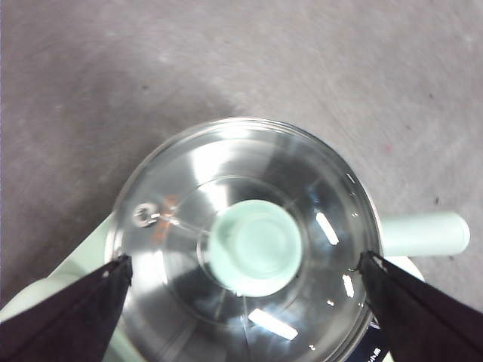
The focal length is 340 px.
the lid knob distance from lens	15cm
